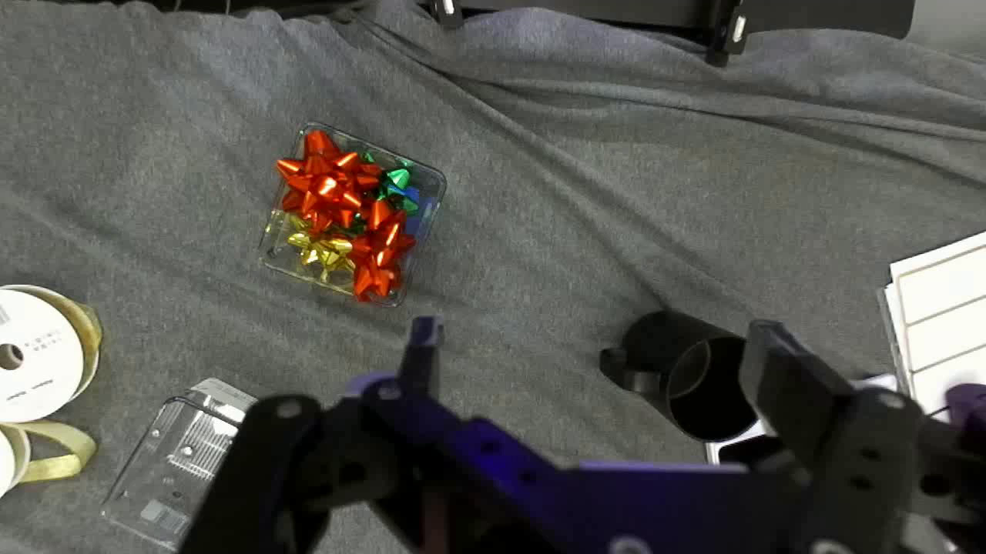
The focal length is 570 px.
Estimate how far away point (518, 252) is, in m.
0.455
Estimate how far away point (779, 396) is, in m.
0.143
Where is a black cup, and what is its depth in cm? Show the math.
Pixel: (675, 360)
Endpoints: (631, 327), (755, 415)
Size in the image = √((755 − 631)² + (415 − 327)²) = 152 px
Real size ≈ 11.1 cm
Distance = focal length × real size / size in the image = 570 × 11.1 / 152 = 41.6 cm
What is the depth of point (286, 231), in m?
0.370
